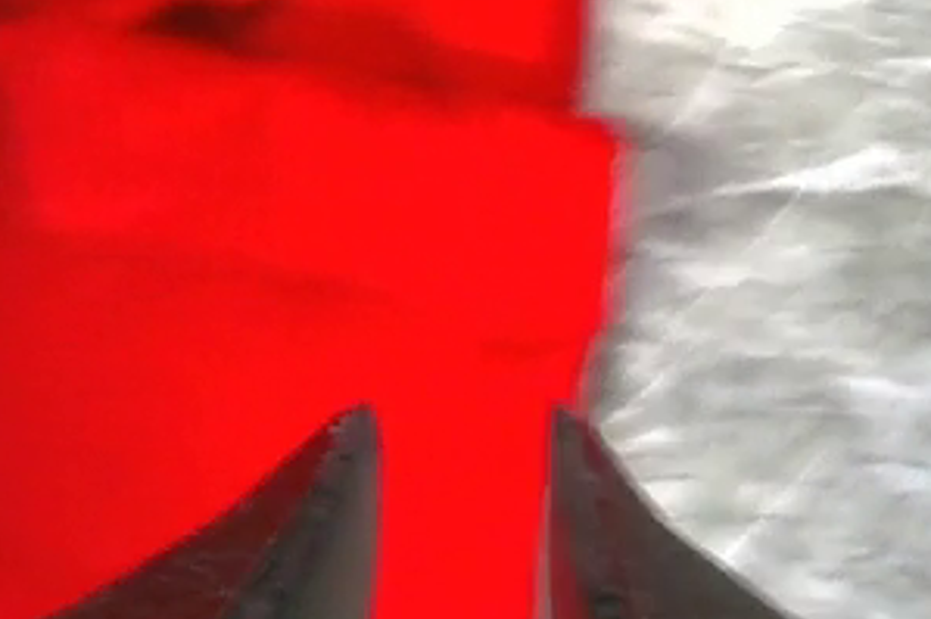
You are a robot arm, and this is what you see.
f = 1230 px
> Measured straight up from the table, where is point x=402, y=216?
~0.029 m.
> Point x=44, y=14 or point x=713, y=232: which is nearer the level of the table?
Point x=713, y=232.
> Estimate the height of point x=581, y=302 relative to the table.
~0.024 m.
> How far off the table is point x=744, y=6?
~0.000 m.
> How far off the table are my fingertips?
~0.090 m.
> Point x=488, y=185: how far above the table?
~0.028 m.
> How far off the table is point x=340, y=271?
~0.028 m.
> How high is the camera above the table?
~0.223 m.
